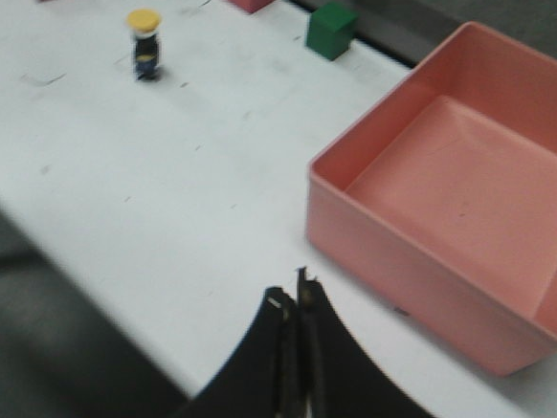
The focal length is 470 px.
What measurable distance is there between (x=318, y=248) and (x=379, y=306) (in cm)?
7.8

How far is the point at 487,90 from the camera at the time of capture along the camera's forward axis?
56.9cm

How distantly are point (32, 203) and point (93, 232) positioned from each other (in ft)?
0.23

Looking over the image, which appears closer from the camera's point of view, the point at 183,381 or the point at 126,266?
the point at 183,381

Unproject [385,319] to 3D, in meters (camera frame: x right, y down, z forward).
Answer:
(0.096, 0.099, 0.428)

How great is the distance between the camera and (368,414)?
6.4 centimetres

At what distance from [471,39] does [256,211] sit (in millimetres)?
323

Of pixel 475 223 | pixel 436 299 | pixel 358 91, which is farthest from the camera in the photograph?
pixel 358 91

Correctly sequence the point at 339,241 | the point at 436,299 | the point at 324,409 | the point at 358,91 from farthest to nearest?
the point at 358,91 → the point at 339,241 → the point at 436,299 → the point at 324,409

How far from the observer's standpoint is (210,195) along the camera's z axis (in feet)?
1.62

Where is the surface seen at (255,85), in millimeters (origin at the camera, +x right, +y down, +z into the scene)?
(-30, -159, 602)

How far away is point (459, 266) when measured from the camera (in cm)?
46.2

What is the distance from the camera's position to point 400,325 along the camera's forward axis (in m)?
0.42

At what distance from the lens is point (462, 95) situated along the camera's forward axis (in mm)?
594

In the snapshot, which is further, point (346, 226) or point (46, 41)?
point (46, 41)

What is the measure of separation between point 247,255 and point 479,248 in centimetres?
23.3

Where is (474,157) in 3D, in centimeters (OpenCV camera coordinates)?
(23.0, -6.1, 55.2)

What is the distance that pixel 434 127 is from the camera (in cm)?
57.5

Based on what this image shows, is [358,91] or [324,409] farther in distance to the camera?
[358,91]

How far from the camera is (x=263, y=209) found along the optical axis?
0.49 metres

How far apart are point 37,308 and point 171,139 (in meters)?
0.90

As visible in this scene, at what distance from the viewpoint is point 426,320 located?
16.40 inches

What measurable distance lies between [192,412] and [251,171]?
0.46 meters
